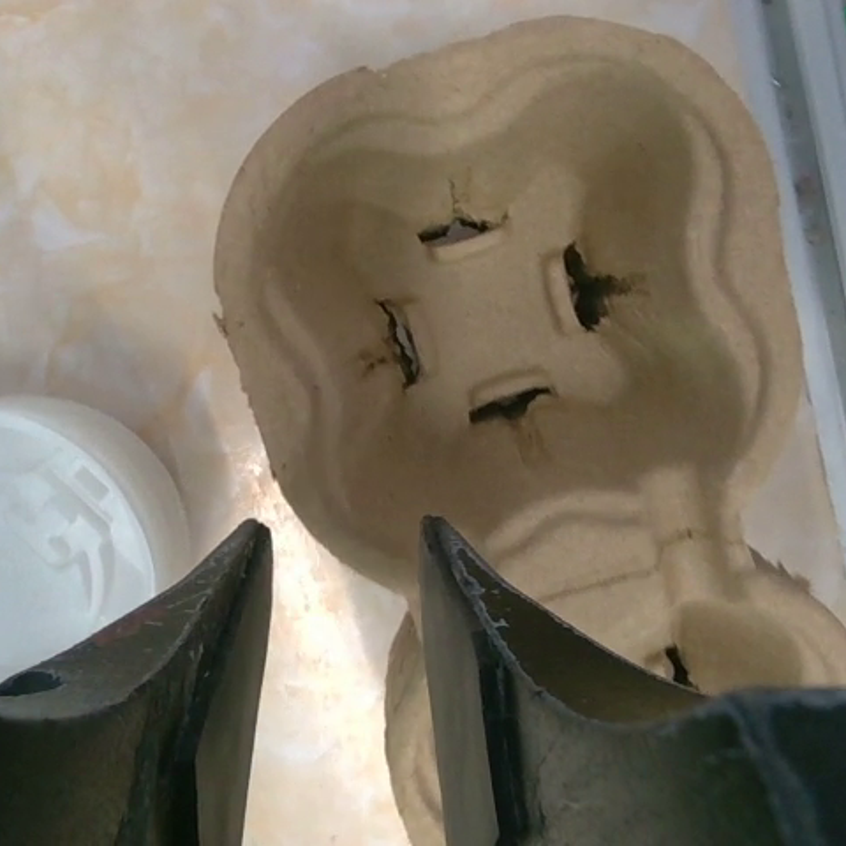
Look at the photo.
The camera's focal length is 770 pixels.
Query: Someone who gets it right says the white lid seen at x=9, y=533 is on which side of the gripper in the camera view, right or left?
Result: Left.
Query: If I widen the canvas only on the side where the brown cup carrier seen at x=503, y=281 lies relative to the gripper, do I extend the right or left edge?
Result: Right.
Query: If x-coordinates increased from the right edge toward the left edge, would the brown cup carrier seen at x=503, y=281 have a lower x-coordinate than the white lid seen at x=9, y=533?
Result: Yes.
